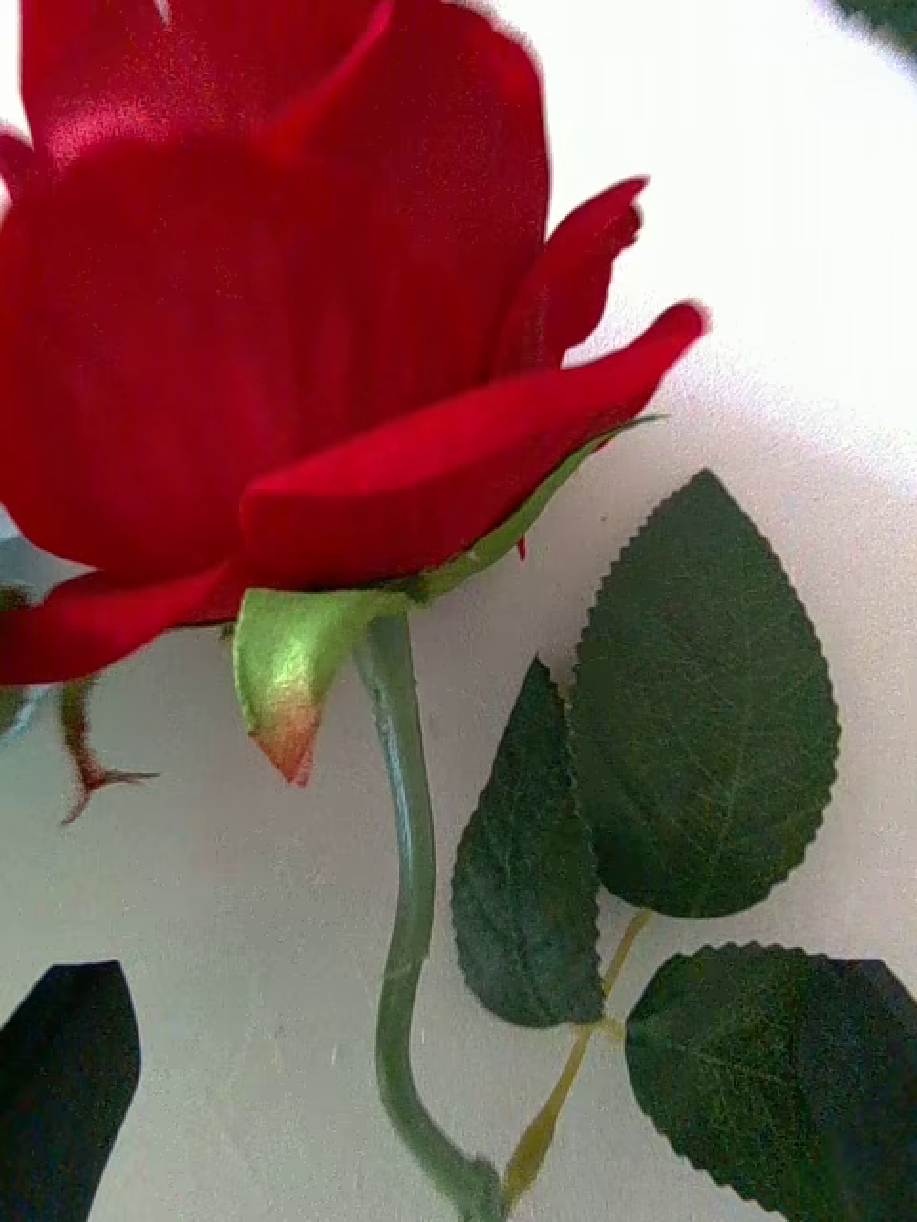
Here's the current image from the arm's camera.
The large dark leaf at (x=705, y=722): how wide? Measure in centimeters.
4.5 cm.
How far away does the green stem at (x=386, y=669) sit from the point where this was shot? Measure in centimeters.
13.3 cm.
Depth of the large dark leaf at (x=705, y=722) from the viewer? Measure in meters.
0.127 m.
